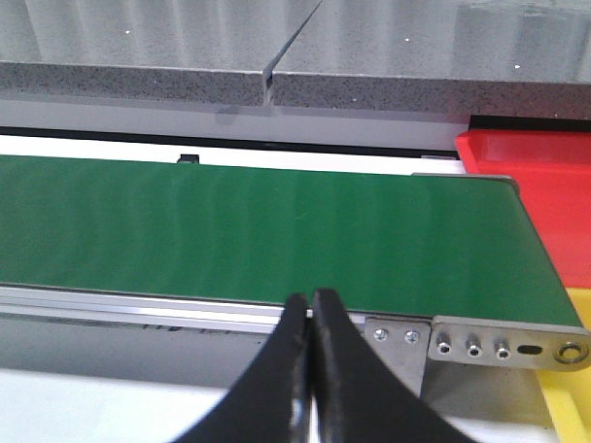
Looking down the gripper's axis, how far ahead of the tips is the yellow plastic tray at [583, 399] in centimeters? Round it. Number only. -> 13
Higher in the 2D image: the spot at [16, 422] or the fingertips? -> the fingertips
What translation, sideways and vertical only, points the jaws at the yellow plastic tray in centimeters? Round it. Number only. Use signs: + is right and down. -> 16, 14
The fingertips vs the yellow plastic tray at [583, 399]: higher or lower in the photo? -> higher
